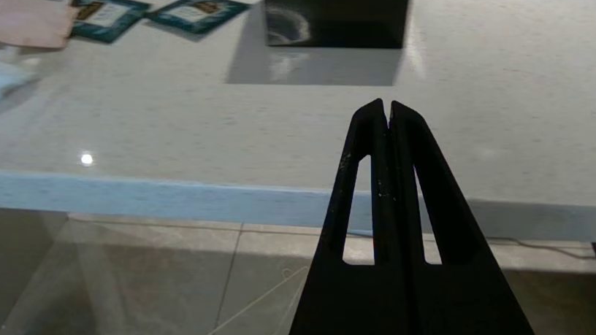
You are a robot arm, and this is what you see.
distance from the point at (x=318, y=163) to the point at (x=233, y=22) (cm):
23.1
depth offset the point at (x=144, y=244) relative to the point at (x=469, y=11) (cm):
86.0
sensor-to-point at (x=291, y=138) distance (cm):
36.7
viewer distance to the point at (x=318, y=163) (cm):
34.6
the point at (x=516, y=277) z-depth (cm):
119.3
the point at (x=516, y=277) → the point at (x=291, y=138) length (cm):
104.7
